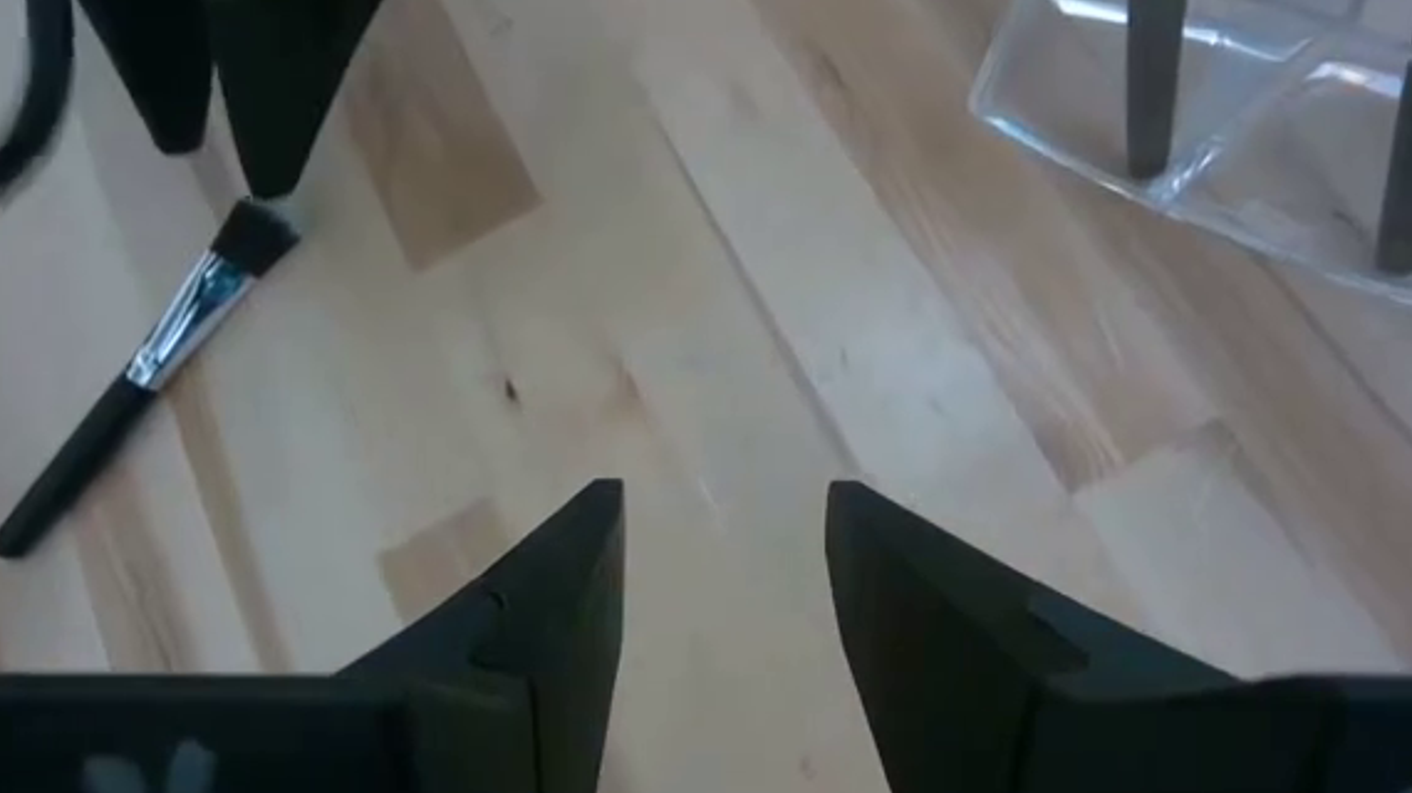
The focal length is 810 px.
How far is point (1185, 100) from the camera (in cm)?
22.5
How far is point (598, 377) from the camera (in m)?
0.233
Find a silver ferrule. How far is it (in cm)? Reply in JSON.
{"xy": [214, 288], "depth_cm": 25.6}
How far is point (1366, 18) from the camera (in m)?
0.223
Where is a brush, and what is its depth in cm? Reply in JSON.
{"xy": [253, 241], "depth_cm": 25.3}
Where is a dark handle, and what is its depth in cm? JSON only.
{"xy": [82, 459], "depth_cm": 24.8}
